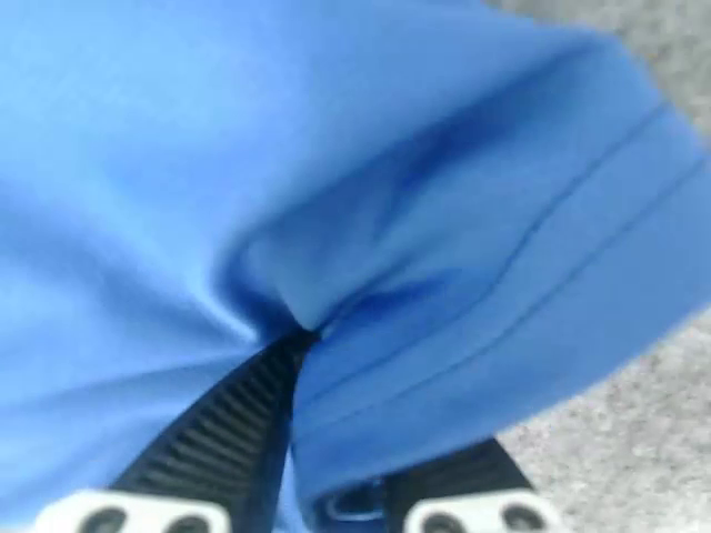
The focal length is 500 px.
The distance of point (107, 391) from the blue shirt @ (422, 167) is about 4.0 inches.
The range from the camera to the blue shirt @ (422, 167) is 3.8 inches.
distance from point (662, 419) to point (393, 445) is roughly 3.6 inches
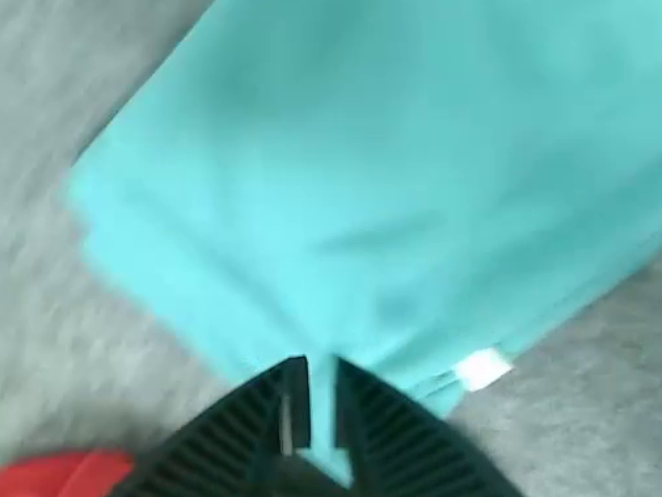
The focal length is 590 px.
The distance of point (3, 160) from point (144, 83) is about 2.3 inches.
The range from the camera to point (54, 432) is 9.1 inches.
distance from point (519, 74) to point (54, 432) is roughly 8.4 inches
